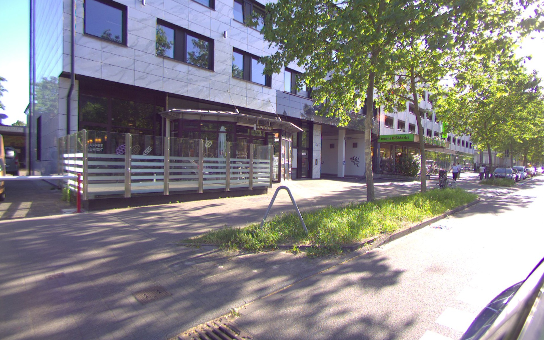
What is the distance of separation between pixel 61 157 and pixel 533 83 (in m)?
30.5

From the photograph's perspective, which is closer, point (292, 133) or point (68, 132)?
point (68, 132)

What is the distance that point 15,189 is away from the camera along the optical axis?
10.0 metres

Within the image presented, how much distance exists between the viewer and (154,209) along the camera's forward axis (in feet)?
25.9

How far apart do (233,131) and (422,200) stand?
8.87 metres

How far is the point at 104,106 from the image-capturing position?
13068 millimetres

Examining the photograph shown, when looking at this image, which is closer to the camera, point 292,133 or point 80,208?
point 80,208

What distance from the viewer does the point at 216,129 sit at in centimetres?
1385

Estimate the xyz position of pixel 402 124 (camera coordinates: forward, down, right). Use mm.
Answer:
(41297, -5927, 19683)

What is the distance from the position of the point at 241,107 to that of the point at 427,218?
40.0 ft

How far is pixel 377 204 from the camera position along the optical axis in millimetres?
7772

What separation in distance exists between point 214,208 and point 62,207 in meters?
4.11

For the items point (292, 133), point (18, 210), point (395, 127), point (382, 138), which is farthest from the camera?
point (395, 127)

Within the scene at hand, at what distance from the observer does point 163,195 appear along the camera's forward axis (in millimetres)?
9107

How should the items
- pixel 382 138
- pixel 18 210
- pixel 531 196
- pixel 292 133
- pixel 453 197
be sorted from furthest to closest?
pixel 382 138
pixel 292 133
pixel 531 196
pixel 453 197
pixel 18 210

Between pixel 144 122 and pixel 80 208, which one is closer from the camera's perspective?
pixel 80 208

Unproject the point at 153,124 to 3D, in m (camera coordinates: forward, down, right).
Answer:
(16.12, -2.33, -6.59)

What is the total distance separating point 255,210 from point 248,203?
145 cm

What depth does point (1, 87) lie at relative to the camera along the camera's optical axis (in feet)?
88.6

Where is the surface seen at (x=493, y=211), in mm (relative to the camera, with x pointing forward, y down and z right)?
(9279, 1413, 7441)

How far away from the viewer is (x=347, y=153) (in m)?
29.7

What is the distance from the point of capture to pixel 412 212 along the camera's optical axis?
7546mm

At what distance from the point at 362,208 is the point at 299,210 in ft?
5.20
